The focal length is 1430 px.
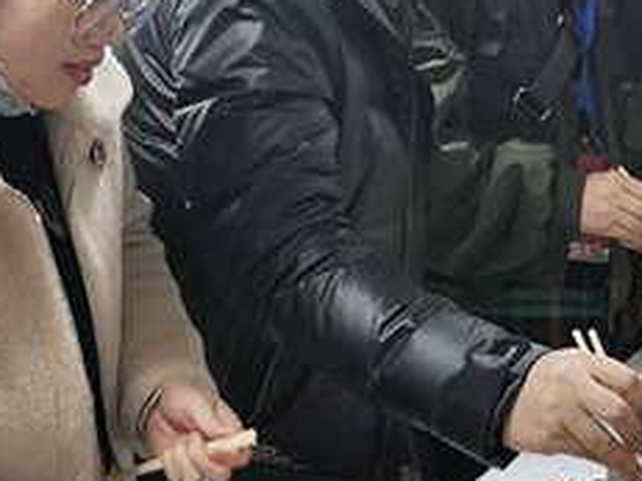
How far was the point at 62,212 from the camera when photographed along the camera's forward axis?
125 cm

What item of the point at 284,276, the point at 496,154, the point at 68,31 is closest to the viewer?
the point at 68,31

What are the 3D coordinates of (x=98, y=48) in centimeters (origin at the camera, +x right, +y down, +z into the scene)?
(-18, -16, 117)

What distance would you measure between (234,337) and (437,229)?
39cm

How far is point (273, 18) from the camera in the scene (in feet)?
4.49

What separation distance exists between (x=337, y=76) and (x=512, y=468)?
485 millimetres

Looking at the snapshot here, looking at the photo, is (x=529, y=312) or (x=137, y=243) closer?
(x=137, y=243)

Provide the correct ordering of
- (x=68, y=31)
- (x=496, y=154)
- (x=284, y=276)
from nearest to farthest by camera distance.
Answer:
(x=68, y=31) → (x=284, y=276) → (x=496, y=154)

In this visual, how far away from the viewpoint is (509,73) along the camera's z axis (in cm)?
191

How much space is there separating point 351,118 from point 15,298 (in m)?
0.44

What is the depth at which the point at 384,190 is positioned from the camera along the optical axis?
1504mm

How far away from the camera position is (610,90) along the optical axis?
204cm

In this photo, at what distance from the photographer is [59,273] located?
123 cm

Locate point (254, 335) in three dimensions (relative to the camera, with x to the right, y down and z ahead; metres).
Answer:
(-0.07, 0.10, 1.53)

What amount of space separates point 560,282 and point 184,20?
779 mm

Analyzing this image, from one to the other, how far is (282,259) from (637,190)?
67 centimetres

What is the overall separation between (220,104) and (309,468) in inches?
17.6

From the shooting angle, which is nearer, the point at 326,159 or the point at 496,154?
the point at 326,159

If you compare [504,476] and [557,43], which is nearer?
[504,476]

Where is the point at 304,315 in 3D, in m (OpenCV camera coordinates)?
(-0.01, 0.07, 1.34)

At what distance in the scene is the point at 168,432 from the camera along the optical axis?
128 centimetres

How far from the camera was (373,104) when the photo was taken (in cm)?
147

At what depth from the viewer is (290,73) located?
1.36 metres
